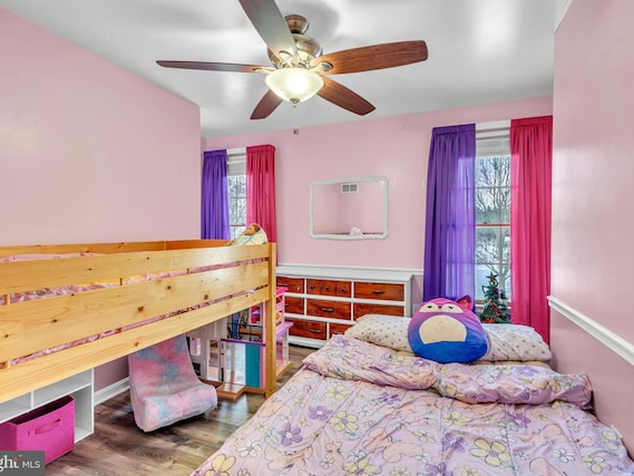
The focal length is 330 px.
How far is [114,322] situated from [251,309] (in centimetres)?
152

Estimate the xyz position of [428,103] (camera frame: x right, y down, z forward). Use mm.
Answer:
(1096, -1323, 3198)

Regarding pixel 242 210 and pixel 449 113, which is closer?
pixel 449 113

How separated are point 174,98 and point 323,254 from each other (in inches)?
87.3

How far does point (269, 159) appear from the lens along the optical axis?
4049 mm

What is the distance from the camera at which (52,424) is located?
1813 mm

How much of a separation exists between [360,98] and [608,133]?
124cm

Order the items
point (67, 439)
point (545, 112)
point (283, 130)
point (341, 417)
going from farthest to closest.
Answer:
point (283, 130)
point (545, 112)
point (67, 439)
point (341, 417)

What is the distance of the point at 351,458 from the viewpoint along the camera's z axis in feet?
3.98

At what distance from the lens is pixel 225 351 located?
2684 millimetres

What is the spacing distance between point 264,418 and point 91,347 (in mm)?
758

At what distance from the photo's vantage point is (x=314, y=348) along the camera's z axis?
135 inches

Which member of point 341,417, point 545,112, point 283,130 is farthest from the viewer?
point 283,130

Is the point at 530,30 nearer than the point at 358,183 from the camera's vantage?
Yes

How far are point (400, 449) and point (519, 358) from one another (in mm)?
1197

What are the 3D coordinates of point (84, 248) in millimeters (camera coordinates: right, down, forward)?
(-1569, 67, 2253)

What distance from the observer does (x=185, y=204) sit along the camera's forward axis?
321 cm

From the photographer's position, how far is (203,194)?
14.6 ft

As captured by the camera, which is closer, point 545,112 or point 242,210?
point 545,112

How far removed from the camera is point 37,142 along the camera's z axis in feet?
6.74

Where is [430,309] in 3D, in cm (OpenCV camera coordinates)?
(77, 48, 220)

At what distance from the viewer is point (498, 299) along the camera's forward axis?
9.98 feet

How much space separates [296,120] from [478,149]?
6.44 feet
